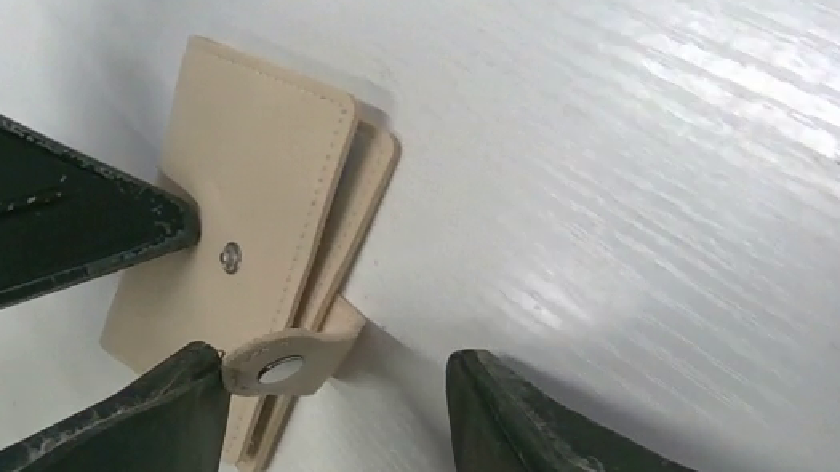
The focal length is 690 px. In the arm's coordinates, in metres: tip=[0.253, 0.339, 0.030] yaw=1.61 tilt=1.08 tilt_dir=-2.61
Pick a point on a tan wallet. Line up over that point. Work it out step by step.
Tan wallet: pixel (279, 162)
Spot straight below the gripper: (403, 357)
Gap right in the image: about -0.032 m
Gap up in the image: about 0.049 m
Image right, in the arm's axes = (cos(yaw), sin(yaw)) = (cos(1.61), sin(1.61)) = (-0.039, 0.999)
Image up, in the arm's axes = (-sin(yaw), cos(yaw)) = (-0.999, -0.039)
Move = gap right * image right + gap up * image up = -0.032 * (-0.039, 0.999) + 0.049 * (-0.999, -0.039) = (-0.048, -0.034) m
Target = tip + move = (0.253, 0.339) + (-0.048, -0.034) = (0.205, 0.305) m
Distance to move = sqrt((-0.048)^2 + (-0.034)^2) = 0.059 m
Lined up before moving (within 0.02 m)? 0.059 >= 0.02, so no
